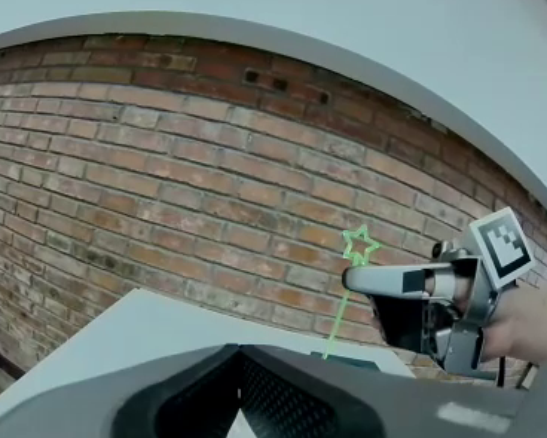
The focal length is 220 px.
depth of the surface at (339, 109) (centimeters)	57.0
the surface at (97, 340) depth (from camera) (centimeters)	28.5
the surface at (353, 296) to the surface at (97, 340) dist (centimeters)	61.7
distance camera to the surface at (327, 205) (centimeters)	57.9
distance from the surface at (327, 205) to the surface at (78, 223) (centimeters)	70.0
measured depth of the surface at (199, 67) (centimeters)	52.1
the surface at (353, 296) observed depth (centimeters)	60.0
